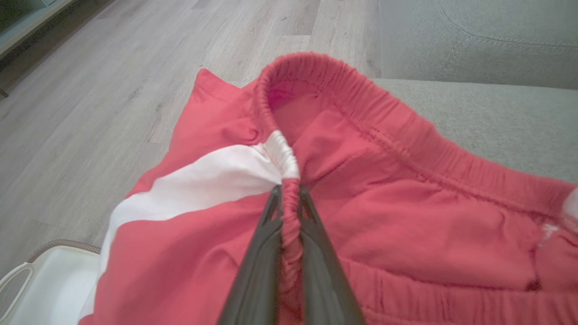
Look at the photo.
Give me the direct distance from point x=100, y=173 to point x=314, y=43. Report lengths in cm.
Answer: The straight-line distance between point x=100, y=173 and point x=314, y=43 is 89.6 centimeters.
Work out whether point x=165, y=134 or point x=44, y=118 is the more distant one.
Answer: Of point x=165, y=134 and point x=44, y=118, the more remote from the camera is point x=44, y=118.
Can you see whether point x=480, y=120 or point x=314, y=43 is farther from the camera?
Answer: When point x=480, y=120 and point x=314, y=43 are compared by camera distance, the farther is point x=314, y=43.
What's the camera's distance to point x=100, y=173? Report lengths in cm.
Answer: Seen from the camera, point x=100, y=173 lies at a depth of 68.8 centimeters.
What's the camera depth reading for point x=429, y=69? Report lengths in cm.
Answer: Point x=429, y=69 lies at roughly 33.2 centimeters from the camera.
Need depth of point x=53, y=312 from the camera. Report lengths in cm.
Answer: From the viewpoint of this photo, point x=53, y=312 is 40.6 centimeters away.
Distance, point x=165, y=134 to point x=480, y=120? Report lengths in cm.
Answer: Going straight from point x=165, y=134 to point x=480, y=120 covers 80.2 centimeters.
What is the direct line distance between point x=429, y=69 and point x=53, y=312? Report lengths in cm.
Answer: The distance from point x=429, y=69 to point x=53, y=312 is 82.0 centimeters.
